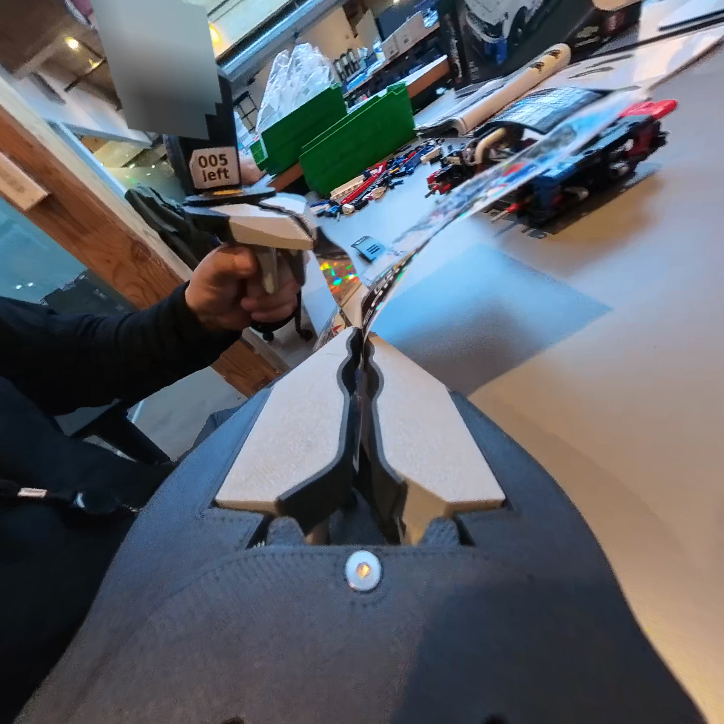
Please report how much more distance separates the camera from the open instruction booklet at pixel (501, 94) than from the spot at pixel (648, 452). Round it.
38 centimetres
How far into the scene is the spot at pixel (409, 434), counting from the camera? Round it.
8 centimetres
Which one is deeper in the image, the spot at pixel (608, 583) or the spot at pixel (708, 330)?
the spot at pixel (708, 330)
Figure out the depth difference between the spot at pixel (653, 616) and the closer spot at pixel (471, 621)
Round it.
5 centimetres
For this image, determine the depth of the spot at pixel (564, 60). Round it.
50 centimetres
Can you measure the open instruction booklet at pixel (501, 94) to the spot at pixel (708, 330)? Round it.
57 centimetres
